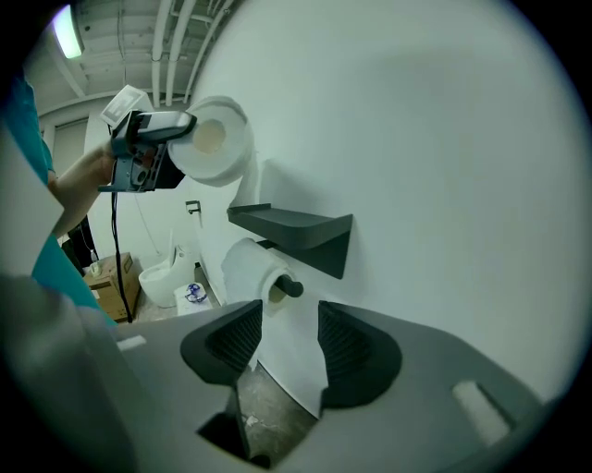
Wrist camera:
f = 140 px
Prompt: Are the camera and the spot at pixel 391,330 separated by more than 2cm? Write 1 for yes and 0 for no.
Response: 1

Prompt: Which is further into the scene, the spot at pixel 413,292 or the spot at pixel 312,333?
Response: the spot at pixel 312,333

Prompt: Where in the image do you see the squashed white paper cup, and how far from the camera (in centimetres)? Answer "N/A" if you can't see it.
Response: N/A

